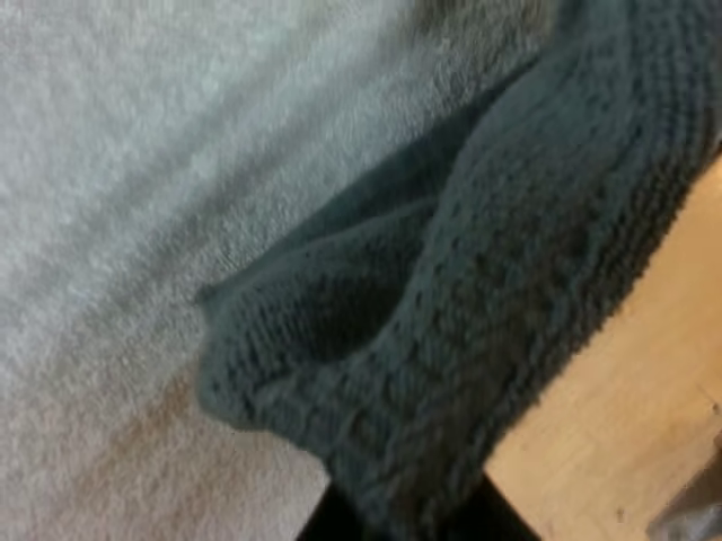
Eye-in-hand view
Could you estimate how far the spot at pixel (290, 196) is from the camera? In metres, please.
Somewhere near 0.305 m.

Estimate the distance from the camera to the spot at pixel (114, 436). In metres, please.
About 0.310 m.

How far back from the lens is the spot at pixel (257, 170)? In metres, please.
Around 0.303 m.

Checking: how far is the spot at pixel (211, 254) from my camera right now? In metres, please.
Around 0.305 m.

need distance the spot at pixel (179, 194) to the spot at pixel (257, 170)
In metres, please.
Straight line: 0.035 m.

